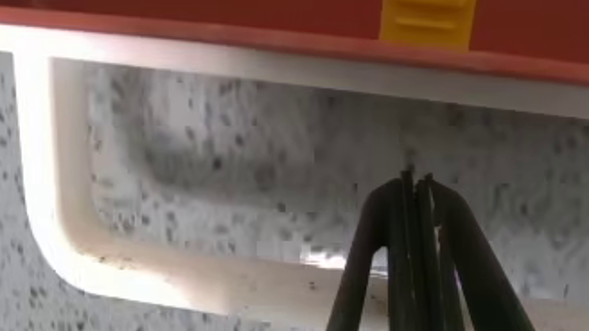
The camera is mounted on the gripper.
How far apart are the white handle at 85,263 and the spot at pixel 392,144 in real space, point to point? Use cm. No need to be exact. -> Around 8 centimeters
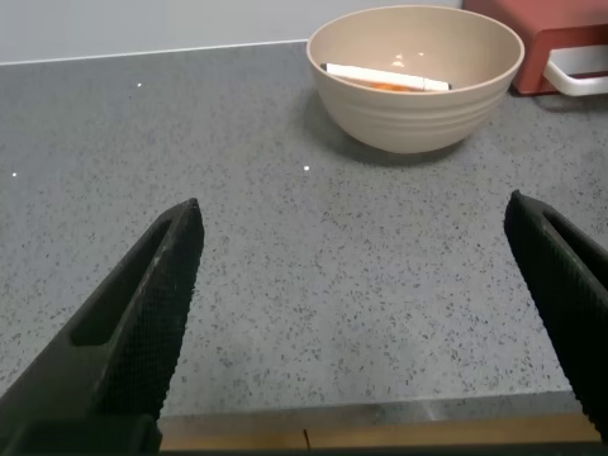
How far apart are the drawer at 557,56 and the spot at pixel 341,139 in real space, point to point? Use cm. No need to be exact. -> Around 26 centimeters
